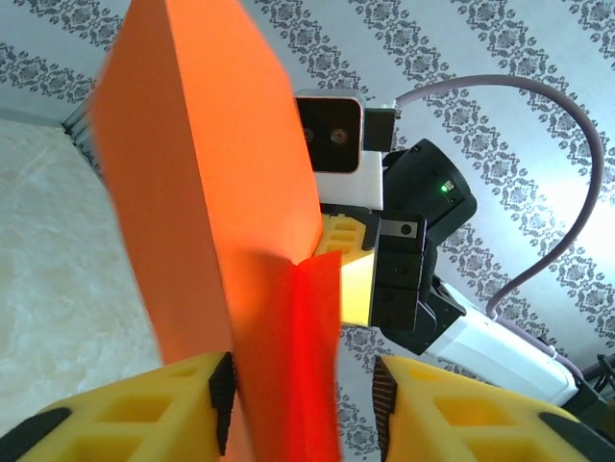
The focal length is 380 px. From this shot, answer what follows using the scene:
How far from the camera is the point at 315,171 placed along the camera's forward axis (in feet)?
0.721

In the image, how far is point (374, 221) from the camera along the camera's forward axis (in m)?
0.193

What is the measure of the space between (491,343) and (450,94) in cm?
49.6

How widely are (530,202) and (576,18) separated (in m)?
0.315

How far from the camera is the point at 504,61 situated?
0.661m

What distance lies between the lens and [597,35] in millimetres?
633

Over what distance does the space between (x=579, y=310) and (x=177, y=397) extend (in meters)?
0.836

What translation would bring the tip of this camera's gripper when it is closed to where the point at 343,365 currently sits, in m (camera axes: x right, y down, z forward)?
(0.087, 0.237, 0.690)

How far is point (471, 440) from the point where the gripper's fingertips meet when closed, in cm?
4.4

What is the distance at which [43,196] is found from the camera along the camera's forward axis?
1.893 feet

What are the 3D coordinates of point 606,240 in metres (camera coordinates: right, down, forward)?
(0.549, 0.011, 0.672)

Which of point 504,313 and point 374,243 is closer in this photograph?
point 374,243

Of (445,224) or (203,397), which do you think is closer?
(203,397)

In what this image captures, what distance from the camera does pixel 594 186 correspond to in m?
0.324

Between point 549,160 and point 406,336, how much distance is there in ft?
1.802

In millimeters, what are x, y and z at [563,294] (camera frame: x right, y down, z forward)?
(489, 111, 696)

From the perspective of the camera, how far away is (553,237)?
682 millimetres

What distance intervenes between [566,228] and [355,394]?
51.7 centimetres

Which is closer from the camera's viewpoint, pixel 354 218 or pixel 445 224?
pixel 354 218

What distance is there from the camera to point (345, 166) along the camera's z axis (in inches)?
8.41

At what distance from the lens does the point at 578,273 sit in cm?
68.7

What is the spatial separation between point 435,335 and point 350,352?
1.590ft

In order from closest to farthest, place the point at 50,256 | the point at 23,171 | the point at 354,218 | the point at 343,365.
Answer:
the point at 354,218
the point at 50,256
the point at 23,171
the point at 343,365

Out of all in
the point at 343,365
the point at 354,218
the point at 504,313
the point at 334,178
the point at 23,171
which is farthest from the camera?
the point at 343,365

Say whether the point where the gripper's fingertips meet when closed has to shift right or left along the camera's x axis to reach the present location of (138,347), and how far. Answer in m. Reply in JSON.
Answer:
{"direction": "left", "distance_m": 0.237}

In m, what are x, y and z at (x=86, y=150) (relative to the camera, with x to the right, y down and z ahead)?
(-0.466, -0.181, 0.812)

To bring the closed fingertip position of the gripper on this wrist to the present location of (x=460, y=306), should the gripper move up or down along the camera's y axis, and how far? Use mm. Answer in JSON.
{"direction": "down", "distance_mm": 28}
